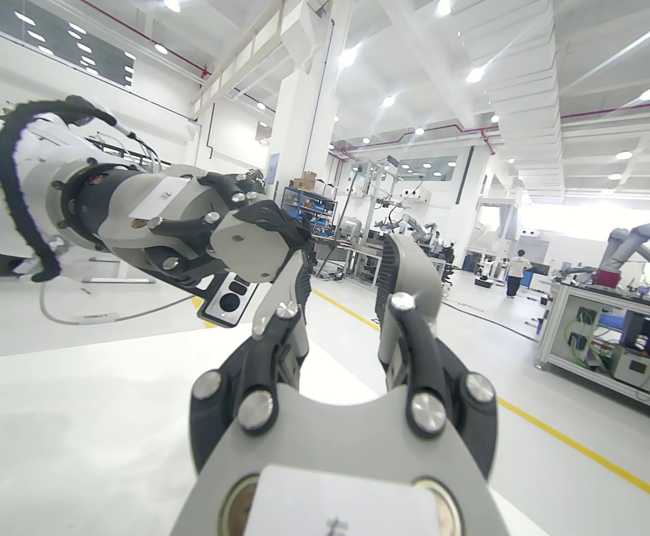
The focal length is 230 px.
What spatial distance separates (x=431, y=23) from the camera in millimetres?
3546

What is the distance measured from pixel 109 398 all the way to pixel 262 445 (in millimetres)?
450

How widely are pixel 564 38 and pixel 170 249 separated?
215.55 inches

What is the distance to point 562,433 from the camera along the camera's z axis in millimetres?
1503

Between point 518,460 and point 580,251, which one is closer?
point 518,460

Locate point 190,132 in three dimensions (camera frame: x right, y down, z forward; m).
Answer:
(-4.086, -3.137, 5.978)

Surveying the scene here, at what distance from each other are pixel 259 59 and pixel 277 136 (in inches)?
59.61

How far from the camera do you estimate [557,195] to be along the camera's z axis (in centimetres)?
564.0

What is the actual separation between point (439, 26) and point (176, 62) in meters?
6.07

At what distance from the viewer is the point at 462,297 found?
463.8 cm

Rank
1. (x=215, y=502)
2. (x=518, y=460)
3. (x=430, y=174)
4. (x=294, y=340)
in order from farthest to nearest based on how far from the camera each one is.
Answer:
(x=430, y=174), (x=518, y=460), (x=294, y=340), (x=215, y=502)

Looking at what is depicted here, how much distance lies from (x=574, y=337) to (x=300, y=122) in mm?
5677

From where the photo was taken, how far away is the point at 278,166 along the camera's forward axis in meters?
4.93

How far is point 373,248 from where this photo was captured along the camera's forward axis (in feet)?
13.65

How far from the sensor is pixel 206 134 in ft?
19.71

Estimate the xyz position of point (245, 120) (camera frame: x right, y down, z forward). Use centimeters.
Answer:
(-278.5, -366.0, 633.5)

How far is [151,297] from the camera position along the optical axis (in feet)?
6.61

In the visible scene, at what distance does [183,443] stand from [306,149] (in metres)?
5.63

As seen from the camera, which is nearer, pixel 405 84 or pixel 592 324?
pixel 592 324

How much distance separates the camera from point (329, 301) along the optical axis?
3.08 m

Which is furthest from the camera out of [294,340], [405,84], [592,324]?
[405,84]

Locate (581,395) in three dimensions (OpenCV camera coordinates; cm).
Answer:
(216.3, 132.2, 206.0)

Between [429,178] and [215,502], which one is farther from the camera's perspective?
[429,178]
